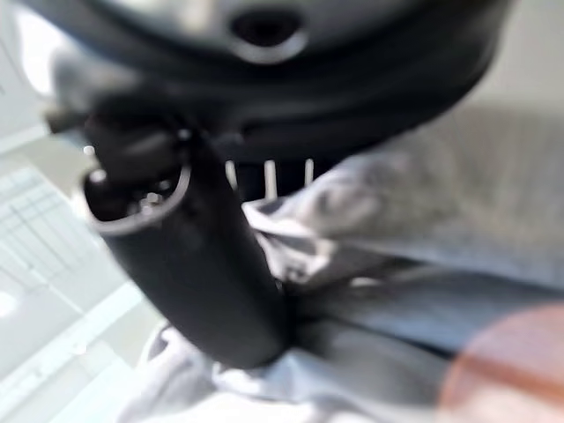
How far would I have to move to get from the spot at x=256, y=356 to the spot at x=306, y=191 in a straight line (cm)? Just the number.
5.2
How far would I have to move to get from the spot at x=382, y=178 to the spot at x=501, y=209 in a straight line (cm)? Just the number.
4.4
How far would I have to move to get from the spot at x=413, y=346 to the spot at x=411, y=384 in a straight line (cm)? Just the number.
0.9
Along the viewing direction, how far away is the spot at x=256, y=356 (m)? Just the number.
0.079
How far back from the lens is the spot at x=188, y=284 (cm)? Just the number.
5.7
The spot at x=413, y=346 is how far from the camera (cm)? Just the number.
7.3
